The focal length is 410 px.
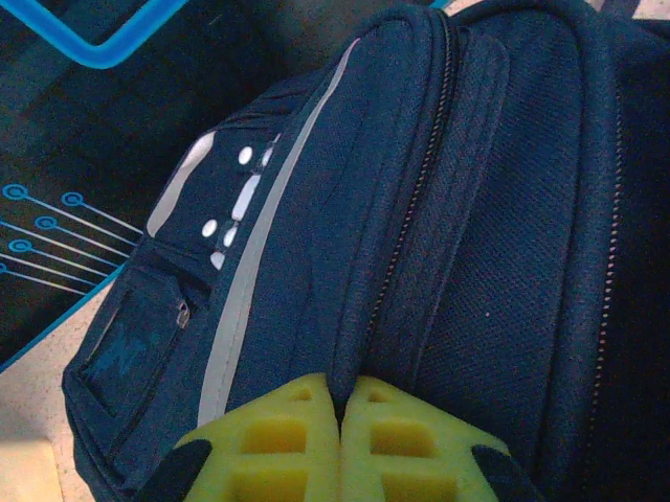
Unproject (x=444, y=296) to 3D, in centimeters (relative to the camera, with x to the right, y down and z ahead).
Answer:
(2.5, 1.0, 9.2)

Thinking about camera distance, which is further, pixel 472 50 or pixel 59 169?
pixel 59 169

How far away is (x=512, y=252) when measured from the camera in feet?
0.296

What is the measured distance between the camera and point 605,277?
0.266 feet

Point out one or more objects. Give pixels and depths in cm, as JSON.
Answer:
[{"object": "backpack", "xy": [471, 261], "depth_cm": 9.3}]

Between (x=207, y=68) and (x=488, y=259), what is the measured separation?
1.116 feet

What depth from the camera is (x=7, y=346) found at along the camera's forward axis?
485 millimetres

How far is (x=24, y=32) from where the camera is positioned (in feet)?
0.908

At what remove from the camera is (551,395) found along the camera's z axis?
7.9 centimetres

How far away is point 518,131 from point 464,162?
0.019 m

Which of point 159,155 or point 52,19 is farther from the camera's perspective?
point 159,155

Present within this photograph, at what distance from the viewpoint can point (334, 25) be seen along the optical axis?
38.0 cm

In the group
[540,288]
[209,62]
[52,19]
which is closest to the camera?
[540,288]

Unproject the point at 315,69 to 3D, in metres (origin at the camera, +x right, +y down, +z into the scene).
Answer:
(-0.019, -0.180, 0.404)

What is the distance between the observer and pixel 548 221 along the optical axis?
0.089m

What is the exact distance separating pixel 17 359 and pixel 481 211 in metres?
0.598

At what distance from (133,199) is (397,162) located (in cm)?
39.3

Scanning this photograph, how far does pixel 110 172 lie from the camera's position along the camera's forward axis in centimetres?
38.0
